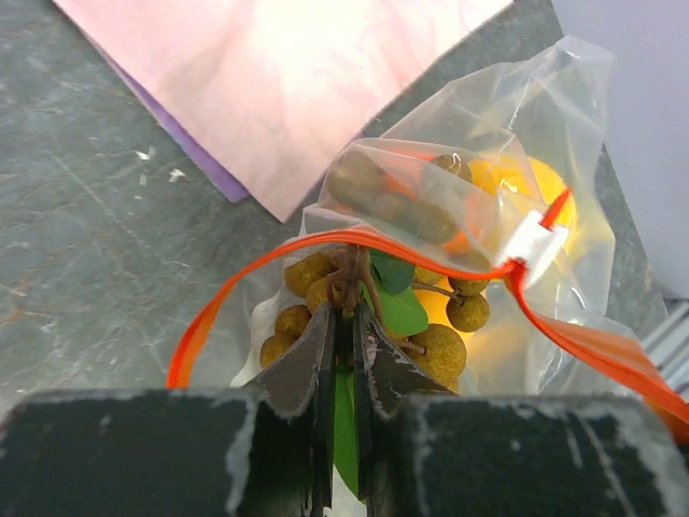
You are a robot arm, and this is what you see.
depth to the point at [381, 84] ... 377mm.
the point at [197, 121] depth (from camera) ... 306mm.
lens-to-point at [113, 56] distance ... 286mm.
camera-nearest of the point at [558, 123] and the point at [193, 205] ... The point at [193, 205].
the point at [164, 305] depth estimate ... 288mm.
camera depth of the point at [212, 198] ... 311mm.
